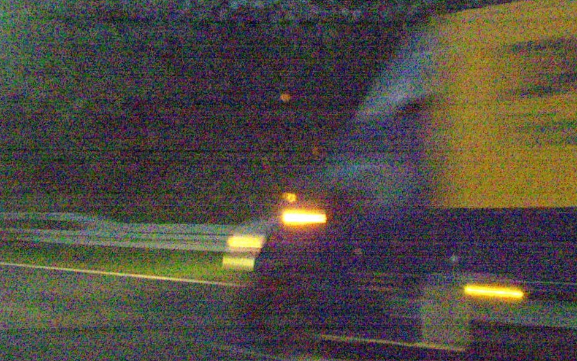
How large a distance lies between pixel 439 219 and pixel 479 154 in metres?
0.60

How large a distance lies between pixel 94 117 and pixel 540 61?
2096cm

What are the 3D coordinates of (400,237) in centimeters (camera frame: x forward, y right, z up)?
(506, 96, -47)

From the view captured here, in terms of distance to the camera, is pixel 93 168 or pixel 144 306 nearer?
pixel 144 306

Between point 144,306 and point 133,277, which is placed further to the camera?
point 133,277

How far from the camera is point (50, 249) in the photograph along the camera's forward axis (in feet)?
62.6

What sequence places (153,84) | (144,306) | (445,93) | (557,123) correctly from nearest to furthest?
(557,123) → (445,93) → (144,306) → (153,84)

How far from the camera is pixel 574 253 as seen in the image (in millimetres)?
4230

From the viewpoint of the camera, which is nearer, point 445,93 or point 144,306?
point 445,93

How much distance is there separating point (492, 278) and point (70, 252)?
564 inches

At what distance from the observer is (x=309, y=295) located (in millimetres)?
5558

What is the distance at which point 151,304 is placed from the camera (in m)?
8.99

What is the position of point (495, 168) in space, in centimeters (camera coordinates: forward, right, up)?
(464, 164, 9)

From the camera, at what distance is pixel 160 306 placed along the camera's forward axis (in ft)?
29.2

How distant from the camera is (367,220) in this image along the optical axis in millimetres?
4969

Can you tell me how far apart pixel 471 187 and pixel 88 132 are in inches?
874

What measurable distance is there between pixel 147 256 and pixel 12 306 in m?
5.31

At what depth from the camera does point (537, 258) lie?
437 centimetres

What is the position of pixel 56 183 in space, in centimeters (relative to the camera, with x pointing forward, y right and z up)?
(2600, -959, -16)

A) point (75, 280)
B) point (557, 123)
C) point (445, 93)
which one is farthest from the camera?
point (75, 280)

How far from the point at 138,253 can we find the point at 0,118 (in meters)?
15.7

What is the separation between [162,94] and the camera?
21581 millimetres

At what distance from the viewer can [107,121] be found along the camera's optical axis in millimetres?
22987
